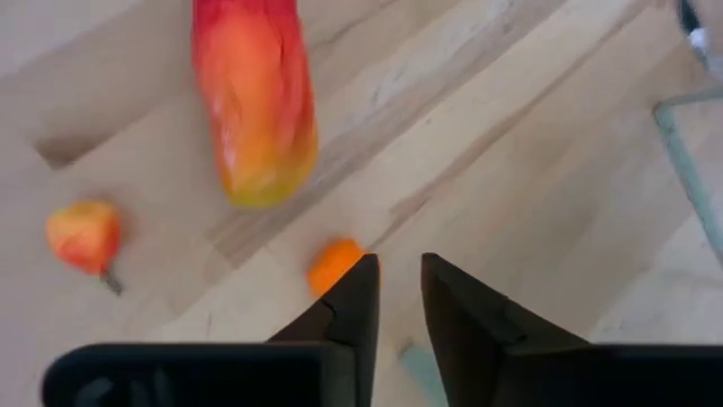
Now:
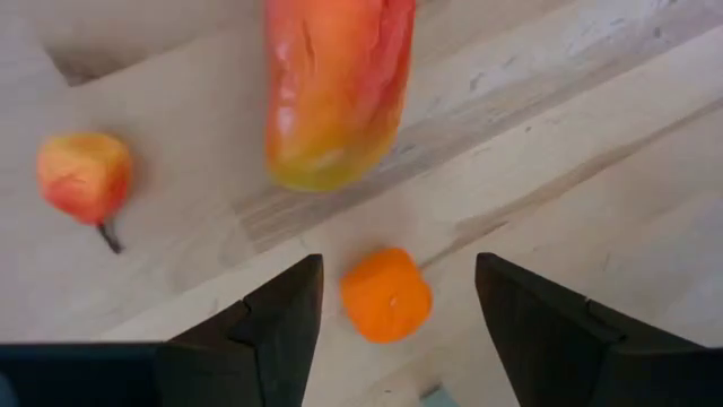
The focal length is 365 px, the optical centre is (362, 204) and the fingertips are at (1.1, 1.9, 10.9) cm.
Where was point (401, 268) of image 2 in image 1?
[351, 254]
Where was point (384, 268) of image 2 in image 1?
[337, 257]
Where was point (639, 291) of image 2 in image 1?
[555, 229]
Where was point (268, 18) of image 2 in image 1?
[201, 87]
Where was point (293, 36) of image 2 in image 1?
[222, 96]
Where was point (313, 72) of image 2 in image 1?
[242, 118]
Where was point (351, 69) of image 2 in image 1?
[270, 109]
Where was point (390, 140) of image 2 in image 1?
[314, 154]
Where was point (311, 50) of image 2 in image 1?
[237, 102]
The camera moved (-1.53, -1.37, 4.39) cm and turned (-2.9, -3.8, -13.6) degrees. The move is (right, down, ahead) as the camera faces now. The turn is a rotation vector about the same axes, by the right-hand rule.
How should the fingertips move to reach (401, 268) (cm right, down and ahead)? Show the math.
In image 1: (351, 254)
Lens distortion: small
Corrected for the turn = (351, 254) rotated by (2.9, 3.8, 13.6) degrees = (366, 234)
Disparity in x = 366 - 401 = -35 px
Pixels from centre = 366 - 362 = 4 px
Depth = (focal length × move right - pixels from centre × move ahead) / disparity = (365 × (-1.53) - 4 × 4.39) / (-35) = (-558.45 - 17.56) / (-35) = -576.01 / (-35) = 16.5 cm
Right of the camera = (x - centre x) × depth / focal length = (401 - 362) × 16.5 / 365 = 1.8 cm
Down from the camera = (y - centre y) × depth / focal length = (268 - 204) × 16.5 / 365 = 2.9 cm
Offset = (right, down, depth) - fingertips = (1.8, 2.9, 16.5) - (1.1, 1.9, 10.9) = (0.7, 1.0, 5.6) cm
Between the fingers? no
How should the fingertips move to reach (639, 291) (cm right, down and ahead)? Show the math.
In image 1: (555, 229)
Lens distortion: small
Corrected for the turn = (555, 229) rotated by (2.9, 3.8, 13.6) degrees = (576, 260)
Disparity in x = 576 - 639 = -63 px
Pixels from centre = 576 - 362 = 214 px
Depth = (focal length × move right - pixels from centre × move ahead) / disparity = (365 × (-1.53) - 214 × 4.39) / (-63) = (-558.45 - 939.46) / (-63) = -1497.91 / (-63) = 23.8 cm
Right of the camera ≈ 18.3 cm
Down from the camera ≈ 5.7 cm
Offset = (right, down, depth) - fingertips = (18.3, 5.7, 23.8) - (1.1, 1.9, 10.9) = (17.2, 3.8, 12.9) cm
Between the fingers? no
